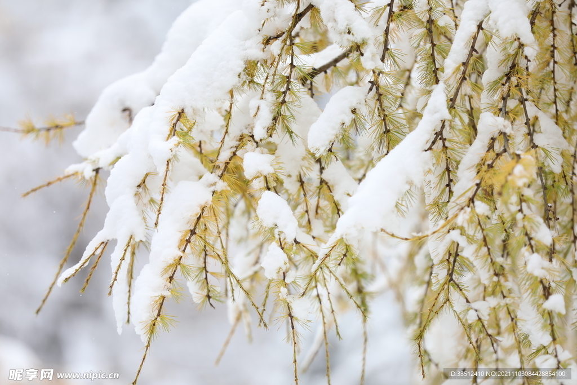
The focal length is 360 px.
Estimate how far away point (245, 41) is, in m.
0.481
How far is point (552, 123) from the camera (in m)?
0.474
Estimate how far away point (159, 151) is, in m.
0.417
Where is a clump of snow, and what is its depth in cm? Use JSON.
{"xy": [393, 176], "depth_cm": 39.1}
